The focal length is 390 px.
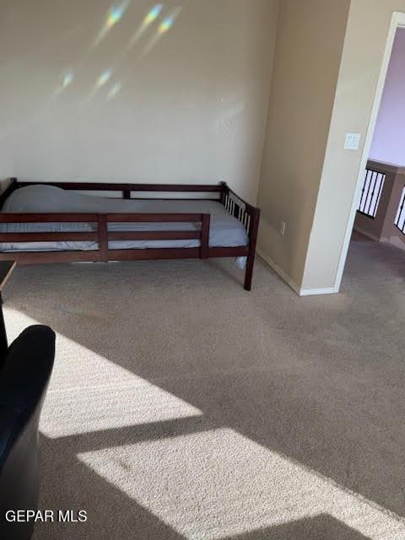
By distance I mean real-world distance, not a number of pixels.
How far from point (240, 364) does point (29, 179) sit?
8.57 feet

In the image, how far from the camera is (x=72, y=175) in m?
3.61

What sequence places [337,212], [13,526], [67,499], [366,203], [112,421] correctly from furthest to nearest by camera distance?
1. [366,203]
2. [337,212]
3. [112,421]
4. [67,499]
5. [13,526]

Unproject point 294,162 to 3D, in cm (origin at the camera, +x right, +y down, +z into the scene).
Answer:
(76, -89, 321)

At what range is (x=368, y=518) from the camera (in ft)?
4.70

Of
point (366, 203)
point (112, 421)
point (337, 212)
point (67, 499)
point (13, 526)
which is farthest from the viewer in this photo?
point (366, 203)

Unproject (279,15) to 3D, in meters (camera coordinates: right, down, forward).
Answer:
(0.68, -2.23, 3.40)

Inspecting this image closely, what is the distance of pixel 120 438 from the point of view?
1.70 metres

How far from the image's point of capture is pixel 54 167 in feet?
11.6

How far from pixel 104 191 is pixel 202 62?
4.76ft

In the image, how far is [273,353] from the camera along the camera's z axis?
7.73ft

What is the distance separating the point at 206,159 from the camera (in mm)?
3791

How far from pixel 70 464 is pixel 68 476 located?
0.05 m

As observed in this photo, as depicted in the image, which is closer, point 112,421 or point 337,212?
point 112,421

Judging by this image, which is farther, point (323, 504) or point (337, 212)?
point (337, 212)

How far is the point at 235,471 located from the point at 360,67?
99.8 inches

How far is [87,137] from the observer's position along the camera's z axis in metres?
3.50

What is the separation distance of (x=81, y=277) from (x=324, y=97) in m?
2.28

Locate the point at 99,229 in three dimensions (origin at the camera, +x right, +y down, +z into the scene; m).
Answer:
(-0.73, -0.29, 2.73)

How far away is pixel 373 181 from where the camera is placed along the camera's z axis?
480cm

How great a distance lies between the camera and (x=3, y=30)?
3.09m

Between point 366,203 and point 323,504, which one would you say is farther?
point 366,203

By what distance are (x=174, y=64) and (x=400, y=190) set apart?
278 centimetres
